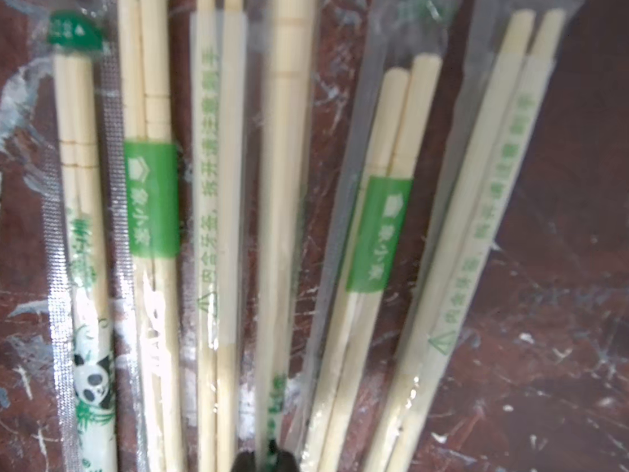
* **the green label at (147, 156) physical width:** 1.2 cm
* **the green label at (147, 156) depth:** 9.0 cm
